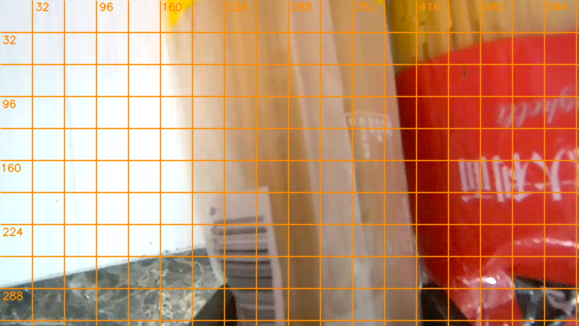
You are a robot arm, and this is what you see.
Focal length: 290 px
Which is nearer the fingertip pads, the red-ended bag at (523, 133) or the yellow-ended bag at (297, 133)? The nearer one: the yellow-ended bag.
